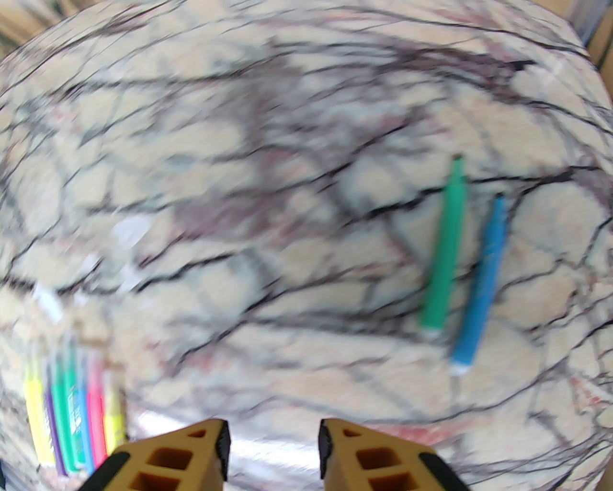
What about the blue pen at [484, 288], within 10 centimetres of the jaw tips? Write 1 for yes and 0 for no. 0
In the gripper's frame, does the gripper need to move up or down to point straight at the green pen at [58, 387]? down
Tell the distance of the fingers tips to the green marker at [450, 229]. roughly 14.8 centimetres
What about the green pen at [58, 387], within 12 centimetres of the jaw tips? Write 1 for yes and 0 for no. 0
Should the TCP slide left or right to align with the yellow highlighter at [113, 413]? left
